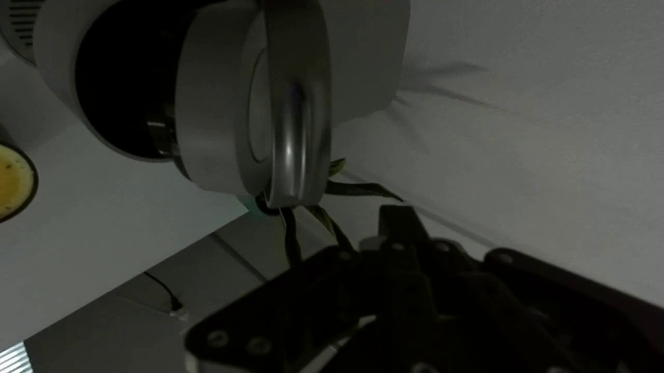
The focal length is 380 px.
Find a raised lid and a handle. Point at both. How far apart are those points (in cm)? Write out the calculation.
Raised lid: pixel (218, 104), depth ≈ 17.8 cm
Handle: pixel (301, 114), depth ≈ 17.9 cm
Difference across the image ≈ 3.9 cm
Depth difference = 17.9 − 17.8 = 0.1 cm
Total distance = √(difference across the image² + depth difference²) = √(3.9² + 0.1²) = 3.9 cm
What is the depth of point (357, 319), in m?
0.12
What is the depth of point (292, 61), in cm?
18.3
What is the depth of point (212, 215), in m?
0.68
